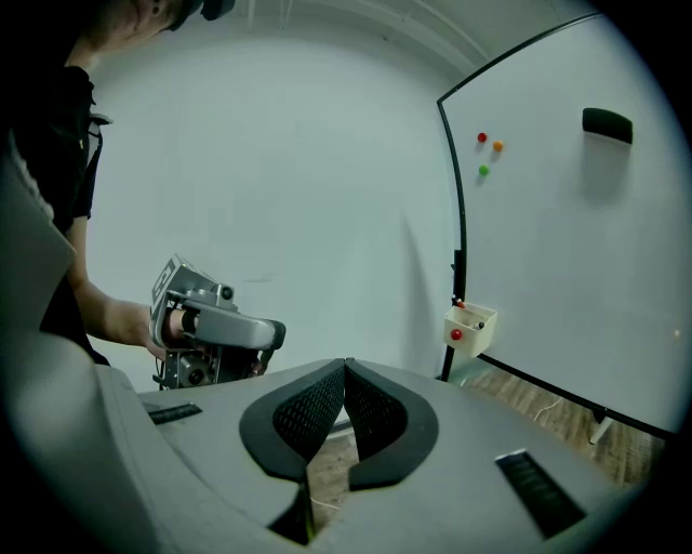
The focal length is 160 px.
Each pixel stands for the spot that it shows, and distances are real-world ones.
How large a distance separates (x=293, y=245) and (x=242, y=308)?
0.339 metres

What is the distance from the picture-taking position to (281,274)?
648mm

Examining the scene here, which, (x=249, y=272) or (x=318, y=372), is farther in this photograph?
(x=249, y=272)

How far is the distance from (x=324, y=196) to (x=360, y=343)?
73.5 centimetres

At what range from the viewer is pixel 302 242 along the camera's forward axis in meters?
0.668

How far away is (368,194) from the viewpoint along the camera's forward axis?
30.03 inches

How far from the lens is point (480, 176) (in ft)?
1.101

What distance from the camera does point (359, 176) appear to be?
740 millimetres

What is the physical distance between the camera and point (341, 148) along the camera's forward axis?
69.6 centimetres

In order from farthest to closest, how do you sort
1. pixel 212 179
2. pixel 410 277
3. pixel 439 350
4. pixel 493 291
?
pixel 439 350, pixel 410 277, pixel 212 179, pixel 493 291

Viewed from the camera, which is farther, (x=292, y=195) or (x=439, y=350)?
(x=439, y=350)

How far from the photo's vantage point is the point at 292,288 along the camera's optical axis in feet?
2.188

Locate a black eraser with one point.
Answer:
[608,126]

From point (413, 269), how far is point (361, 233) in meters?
0.379

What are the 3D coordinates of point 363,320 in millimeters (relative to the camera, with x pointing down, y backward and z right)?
(229, -800, 85)

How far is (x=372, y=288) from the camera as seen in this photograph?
0.806m

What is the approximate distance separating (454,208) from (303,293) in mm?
1177

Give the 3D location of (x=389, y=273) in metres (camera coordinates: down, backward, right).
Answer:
(-0.010, -0.837, 0.224)
